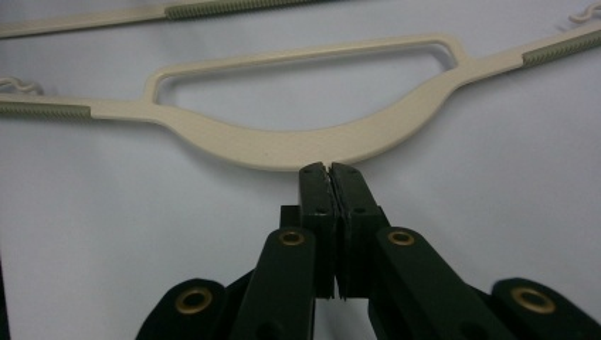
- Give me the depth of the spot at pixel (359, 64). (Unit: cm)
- 16 centimeters
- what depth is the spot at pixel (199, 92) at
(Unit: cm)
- 16 centimeters
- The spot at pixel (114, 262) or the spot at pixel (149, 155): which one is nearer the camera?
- The spot at pixel (114, 262)
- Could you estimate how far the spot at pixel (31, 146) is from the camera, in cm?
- 15 centimeters
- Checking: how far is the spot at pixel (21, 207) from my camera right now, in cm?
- 13 centimeters
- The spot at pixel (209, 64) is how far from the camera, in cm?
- 16 centimeters
